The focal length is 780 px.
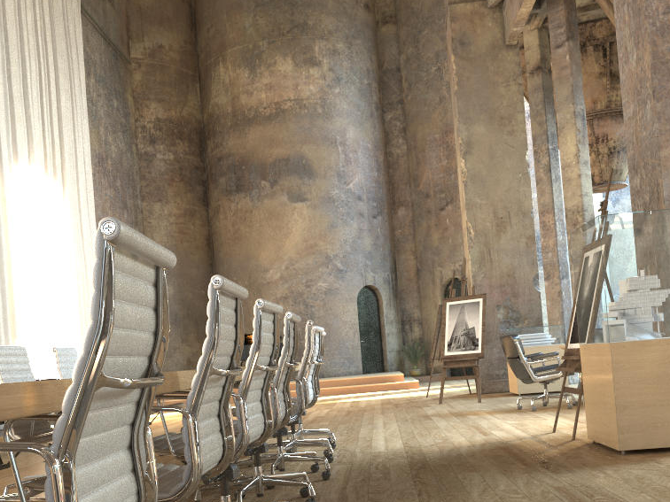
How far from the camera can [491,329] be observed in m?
12.8

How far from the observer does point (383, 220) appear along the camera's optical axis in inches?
828

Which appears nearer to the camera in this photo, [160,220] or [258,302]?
[258,302]

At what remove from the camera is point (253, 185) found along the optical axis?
2019 centimetres

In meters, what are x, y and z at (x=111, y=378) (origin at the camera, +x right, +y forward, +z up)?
(-0.38, 1.29, -0.21)

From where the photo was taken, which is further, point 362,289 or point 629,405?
point 362,289

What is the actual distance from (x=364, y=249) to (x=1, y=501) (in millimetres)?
16550

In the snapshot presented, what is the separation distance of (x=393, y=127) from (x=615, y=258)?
111 ft

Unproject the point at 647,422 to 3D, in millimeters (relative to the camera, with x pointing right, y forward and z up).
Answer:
(1985, 4913, -1091)

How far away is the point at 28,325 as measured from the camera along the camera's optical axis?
12.4 meters

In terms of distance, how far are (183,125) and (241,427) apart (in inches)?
760

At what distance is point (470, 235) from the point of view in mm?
13090

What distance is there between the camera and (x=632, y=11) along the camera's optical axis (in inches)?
257

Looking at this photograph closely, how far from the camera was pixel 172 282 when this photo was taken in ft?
66.8

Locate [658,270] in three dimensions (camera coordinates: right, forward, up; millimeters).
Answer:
(22869, 56161, -1455)

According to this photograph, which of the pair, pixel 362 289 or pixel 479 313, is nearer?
pixel 479 313

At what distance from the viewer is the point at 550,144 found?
14.2 meters

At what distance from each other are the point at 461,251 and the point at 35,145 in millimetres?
10699

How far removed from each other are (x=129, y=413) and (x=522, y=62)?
1498 centimetres

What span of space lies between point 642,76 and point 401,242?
50.1 feet

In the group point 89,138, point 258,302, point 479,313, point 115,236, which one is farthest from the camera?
point 89,138

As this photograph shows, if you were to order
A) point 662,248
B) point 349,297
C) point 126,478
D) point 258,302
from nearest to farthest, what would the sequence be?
point 126,478 < point 258,302 < point 349,297 < point 662,248

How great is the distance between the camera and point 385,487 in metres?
4.36
